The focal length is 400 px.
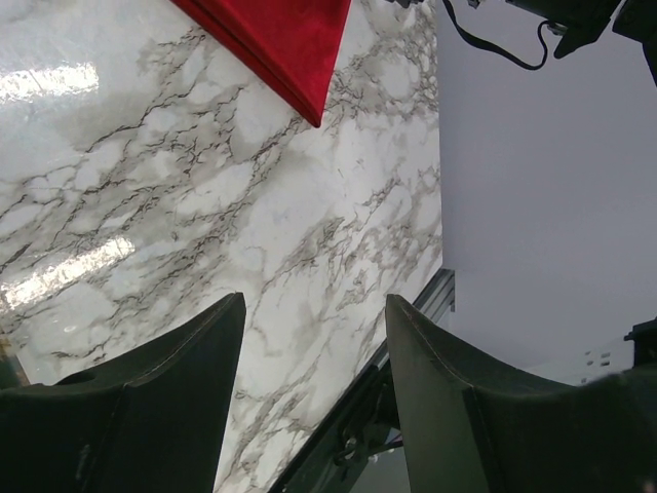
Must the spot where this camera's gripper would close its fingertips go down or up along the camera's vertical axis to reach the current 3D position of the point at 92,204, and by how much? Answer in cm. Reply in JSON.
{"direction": "up", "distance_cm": 4.4}

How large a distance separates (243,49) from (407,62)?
11.57 inches

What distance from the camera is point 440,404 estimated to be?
75 mm

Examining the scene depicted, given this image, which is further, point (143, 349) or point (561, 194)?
point (561, 194)

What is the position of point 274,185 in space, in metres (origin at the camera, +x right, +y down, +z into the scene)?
(-0.047, -0.055, 0.336)

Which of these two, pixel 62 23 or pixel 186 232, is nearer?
pixel 62 23

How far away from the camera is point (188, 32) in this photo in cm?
25.1

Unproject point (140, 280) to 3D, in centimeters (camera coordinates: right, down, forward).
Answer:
(-11.8, 1.8, 24.7)

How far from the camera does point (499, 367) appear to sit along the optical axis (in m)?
0.080

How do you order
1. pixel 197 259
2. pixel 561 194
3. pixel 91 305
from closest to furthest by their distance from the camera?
pixel 91 305, pixel 197 259, pixel 561 194

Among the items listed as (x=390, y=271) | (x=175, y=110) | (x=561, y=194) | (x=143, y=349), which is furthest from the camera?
(x=561, y=194)

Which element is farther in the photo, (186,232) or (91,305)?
(186,232)

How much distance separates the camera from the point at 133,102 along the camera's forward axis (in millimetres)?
229

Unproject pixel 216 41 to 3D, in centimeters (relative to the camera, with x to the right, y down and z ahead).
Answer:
(-7.8, -14.1, 26.9)

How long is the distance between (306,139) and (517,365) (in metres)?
0.648

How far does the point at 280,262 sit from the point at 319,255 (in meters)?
0.060

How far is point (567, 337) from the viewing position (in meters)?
0.696

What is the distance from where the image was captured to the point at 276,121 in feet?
1.077

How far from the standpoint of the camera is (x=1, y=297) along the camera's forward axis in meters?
0.189

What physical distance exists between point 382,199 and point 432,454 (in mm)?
435

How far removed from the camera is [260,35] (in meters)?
0.273

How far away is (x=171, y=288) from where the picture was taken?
0.267 metres

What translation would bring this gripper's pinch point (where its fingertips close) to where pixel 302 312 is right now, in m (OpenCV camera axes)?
(-0.022, 0.041, 0.245)

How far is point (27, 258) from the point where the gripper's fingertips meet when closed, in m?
0.151

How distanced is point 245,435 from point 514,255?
1.756ft

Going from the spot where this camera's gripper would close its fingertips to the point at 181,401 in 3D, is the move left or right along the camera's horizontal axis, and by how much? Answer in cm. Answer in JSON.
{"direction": "left", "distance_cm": 2.6}

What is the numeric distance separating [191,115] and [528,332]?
0.696 m
